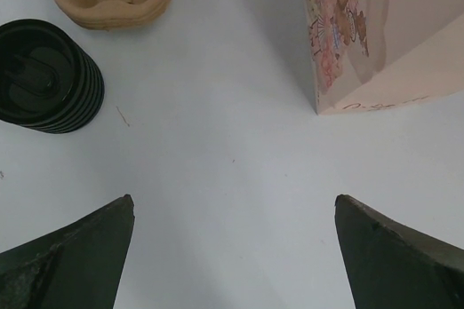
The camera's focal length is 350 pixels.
Query: If the paper bag near (412, 25) were pushed to the takeout coffee, would it move closer to the viewer or farther from the viewer?
Result: Farther
Query: Should the paper bag near (412, 25) go left or right if it is to be horizontally centred in this photo?
Result: Left
Query: For the gripper to line itself up with the takeout coffee, does it need to move left or right?
Result: Left
